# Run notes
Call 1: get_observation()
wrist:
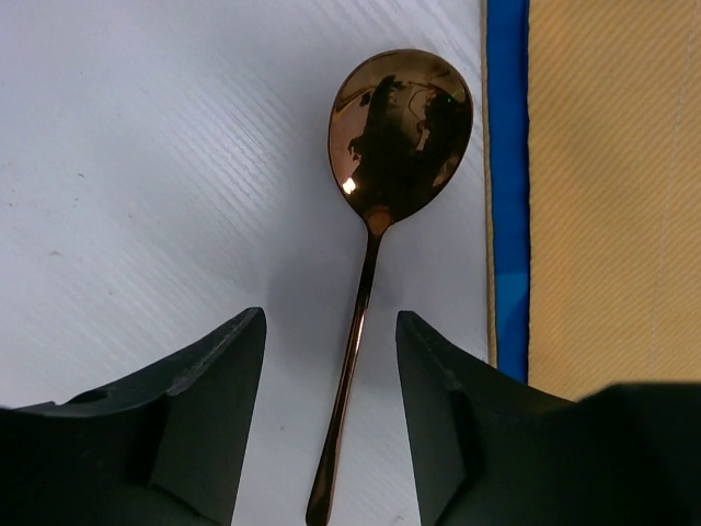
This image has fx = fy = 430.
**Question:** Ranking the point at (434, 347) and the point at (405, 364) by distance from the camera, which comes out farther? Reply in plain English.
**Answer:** The point at (405, 364) lies farther out.

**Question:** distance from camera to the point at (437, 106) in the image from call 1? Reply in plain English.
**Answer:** Maybe 109 mm.

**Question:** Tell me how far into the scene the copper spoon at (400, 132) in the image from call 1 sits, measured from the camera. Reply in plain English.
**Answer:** 114 mm.

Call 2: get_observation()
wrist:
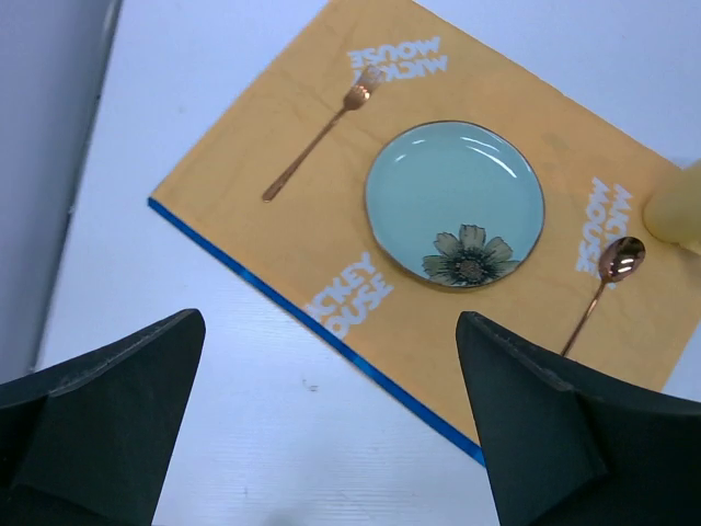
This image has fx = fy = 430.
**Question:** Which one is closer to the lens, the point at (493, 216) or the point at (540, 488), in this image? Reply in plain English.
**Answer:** The nearer one is the point at (540, 488).

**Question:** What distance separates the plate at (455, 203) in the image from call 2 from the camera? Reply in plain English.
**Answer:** Maybe 483 mm.

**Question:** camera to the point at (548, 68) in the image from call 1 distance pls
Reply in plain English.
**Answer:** I'd estimate 120 mm.

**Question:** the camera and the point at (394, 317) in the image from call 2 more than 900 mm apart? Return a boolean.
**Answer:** false

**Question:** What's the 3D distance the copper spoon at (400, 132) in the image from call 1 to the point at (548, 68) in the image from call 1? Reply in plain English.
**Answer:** It's about 48 mm.

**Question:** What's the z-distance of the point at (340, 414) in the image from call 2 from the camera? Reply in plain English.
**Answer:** 436 mm.

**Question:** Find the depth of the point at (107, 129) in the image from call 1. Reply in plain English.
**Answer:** Around 138 mm.

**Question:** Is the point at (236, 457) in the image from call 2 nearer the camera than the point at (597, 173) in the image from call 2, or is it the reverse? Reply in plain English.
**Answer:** Should be the point at (236, 457) in the image from call 2.

